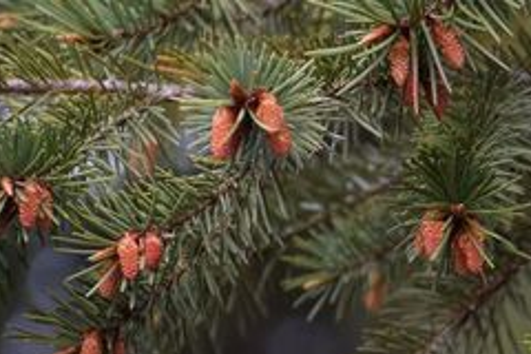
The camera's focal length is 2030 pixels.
Distance of the cone cluster near column 412, row 60 from the lens in cm? Roughly is fine. Format: JSON
Answer: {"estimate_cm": 51}
distance from camera to the spot at column 326, row 102 in cm? Roughly is fine. Format: JSON
Answer: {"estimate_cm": 52}
What's the spatial distance between the spot at column 27, row 58 and the cone cluster near column 412, row 60 in cm? Roughly is fine. Format: JSON
Answer: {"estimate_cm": 11}
I want to know how far the spot at column 180, row 220 is from the camera. [cm] Roughly is fine. Format: JSON
Answer: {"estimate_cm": 52}
Could you estimate how far the spot at column 96, row 29 is from the camera in cm? Roughly is fine. Format: JSON
Answer: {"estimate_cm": 59}
Need depth of the spot at column 27, row 58 from the camera. [cm] Roughly is fine. Format: JSON
Answer: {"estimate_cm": 54}
Please give distance of the spot at column 180, row 220 from the spot at column 96, row 29. [cm] Roughly is fine. Format: JSON
Answer: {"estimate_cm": 9}
